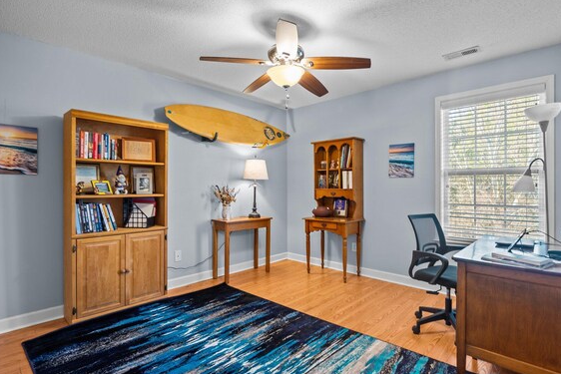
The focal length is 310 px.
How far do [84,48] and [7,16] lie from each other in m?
0.59

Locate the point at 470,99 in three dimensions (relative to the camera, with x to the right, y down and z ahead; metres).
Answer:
(2.00, -0.92, 3.19)

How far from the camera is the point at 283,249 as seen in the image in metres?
5.07

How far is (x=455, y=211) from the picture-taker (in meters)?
3.32

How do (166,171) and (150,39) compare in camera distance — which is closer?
(150,39)

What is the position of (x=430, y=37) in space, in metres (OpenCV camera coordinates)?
(1.29, -1.28, 2.62)

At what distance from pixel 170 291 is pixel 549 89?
14.2 ft

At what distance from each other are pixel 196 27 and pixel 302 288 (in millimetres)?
2864

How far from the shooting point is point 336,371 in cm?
199

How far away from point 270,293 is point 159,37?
275 centimetres

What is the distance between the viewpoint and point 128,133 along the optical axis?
3364 mm

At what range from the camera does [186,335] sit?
2503mm

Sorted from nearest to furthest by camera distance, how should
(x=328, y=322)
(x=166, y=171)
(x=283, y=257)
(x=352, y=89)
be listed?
1. (x=328, y=322)
2. (x=166, y=171)
3. (x=352, y=89)
4. (x=283, y=257)

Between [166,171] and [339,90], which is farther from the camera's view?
[339,90]

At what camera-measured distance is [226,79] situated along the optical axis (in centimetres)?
375

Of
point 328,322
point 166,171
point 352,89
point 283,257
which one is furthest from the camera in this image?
point 283,257

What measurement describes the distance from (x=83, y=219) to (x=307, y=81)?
2.38 metres

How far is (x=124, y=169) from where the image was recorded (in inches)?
132

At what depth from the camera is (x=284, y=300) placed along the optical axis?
3.24 m

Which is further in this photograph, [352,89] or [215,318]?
[352,89]

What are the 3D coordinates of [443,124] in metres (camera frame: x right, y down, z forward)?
(1.83, -0.70, 3.41)

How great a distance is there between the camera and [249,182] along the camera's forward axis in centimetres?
456

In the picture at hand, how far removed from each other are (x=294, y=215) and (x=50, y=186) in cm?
316
